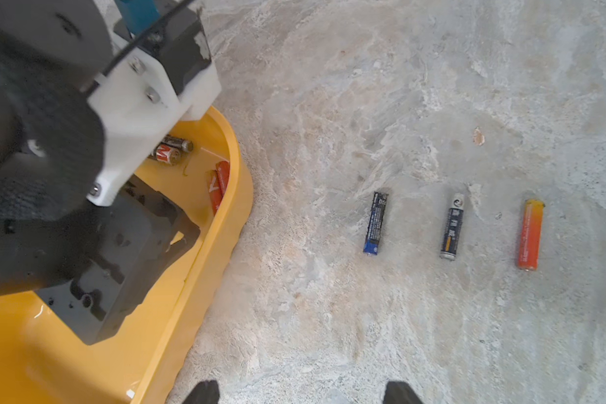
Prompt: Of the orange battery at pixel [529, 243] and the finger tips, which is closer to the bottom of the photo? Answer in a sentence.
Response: The finger tips are nearer the bottom of the photo than the orange battery at pixel [529, 243].

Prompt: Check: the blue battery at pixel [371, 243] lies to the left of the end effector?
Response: no

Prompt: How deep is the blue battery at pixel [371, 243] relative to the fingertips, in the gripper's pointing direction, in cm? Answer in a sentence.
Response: Looking down the gripper's axis, the fingertips are behind the blue battery at pixel [371, 243] by 13.6 centimetres.

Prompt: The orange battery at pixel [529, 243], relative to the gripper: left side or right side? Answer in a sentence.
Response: Measured against the claw, the orange battery at pixel [529, 243] lies right.

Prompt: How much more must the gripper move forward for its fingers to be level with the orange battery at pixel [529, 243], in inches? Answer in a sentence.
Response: Depth-wise, along the approach, the orange battery at pixel [529, 243] lies in front of the fingers by 4.7 inches.

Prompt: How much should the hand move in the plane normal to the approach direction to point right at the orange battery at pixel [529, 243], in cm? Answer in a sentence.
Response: In the tool frame, pointing the fingers straight at the orange battery at pixel [529, 243] calls for a shift of 14.6 centimetres right and 2.8 centimetres down.

